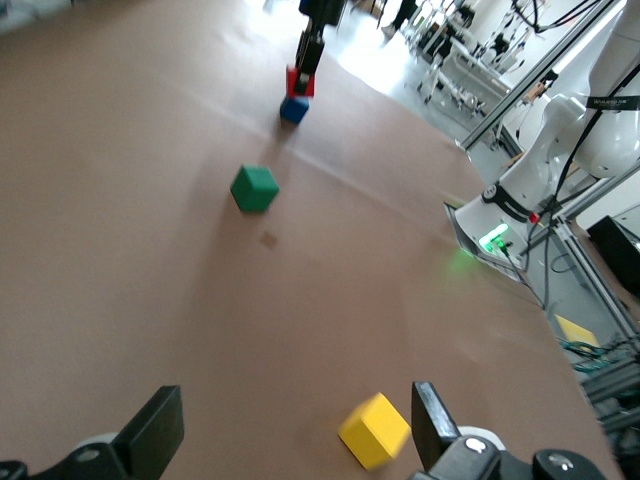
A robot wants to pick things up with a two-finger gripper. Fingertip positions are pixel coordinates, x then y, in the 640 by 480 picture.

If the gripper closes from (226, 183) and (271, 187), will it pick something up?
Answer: Yes

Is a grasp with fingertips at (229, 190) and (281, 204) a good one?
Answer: Yes

